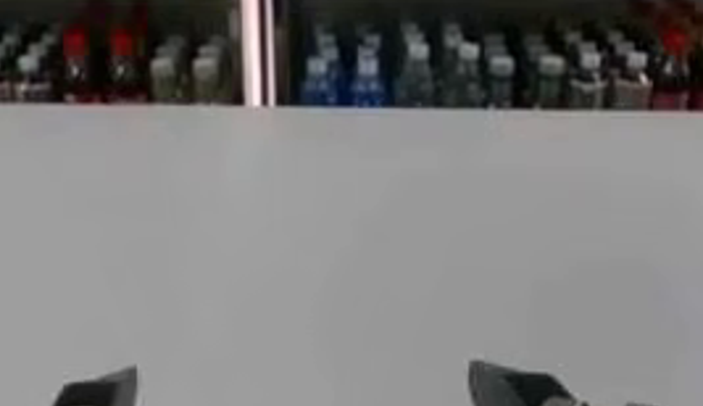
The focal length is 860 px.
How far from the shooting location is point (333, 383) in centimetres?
33.9

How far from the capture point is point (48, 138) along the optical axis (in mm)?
545

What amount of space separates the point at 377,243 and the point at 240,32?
894 millimetres

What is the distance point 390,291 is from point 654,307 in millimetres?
119

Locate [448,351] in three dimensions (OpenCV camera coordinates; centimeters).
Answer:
(4.0, 6.2, 35.9)

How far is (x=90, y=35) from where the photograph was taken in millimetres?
1425

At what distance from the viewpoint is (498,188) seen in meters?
0.494

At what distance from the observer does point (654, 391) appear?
1.111 feet

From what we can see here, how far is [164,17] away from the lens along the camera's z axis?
152.7cm

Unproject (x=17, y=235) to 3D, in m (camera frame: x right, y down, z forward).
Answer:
(-0.172, 0.017, 0.437)

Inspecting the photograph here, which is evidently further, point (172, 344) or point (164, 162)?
point (164, 162)

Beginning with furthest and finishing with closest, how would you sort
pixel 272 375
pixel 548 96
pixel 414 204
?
pixel 548 96 > pixel 414 204 > pixel 272 375

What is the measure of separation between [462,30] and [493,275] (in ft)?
3.857

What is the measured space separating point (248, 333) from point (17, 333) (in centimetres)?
10.0

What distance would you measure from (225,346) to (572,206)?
21.7 cm

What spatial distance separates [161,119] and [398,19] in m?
1.017

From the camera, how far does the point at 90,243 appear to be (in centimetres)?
43.1

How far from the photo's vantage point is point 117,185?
48.8 cm

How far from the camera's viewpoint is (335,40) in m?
1.489

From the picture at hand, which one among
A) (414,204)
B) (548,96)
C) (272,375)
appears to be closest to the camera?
(272,375)

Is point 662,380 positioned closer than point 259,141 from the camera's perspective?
Yes

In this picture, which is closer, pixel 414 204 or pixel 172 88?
pixel 414 204

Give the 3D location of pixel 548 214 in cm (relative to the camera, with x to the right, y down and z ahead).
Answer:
(10.6, 0.7, 47.0)
